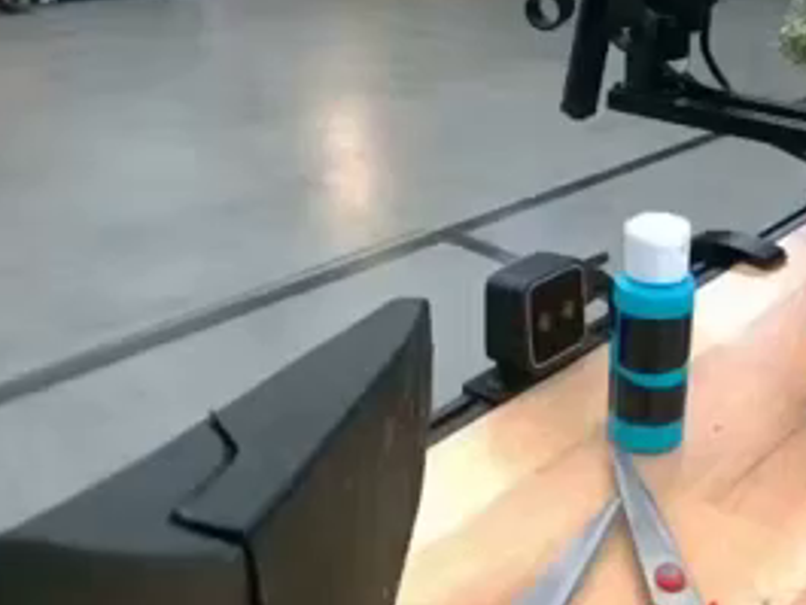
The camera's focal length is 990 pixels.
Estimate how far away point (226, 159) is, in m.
3.095
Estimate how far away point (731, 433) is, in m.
0.417
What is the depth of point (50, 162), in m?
3.067
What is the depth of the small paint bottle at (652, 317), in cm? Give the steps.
Actual size ≈ 9.8 cm
Edges: (650, 452), (655, 214)
Size in pixels = √((655 − 650)² + (452 − 214)²) = 238 px
Distance from the camera = focal length × actual size ÷ size in pixels = 990 × 9.8 ÷ 238 = 40.8 cm
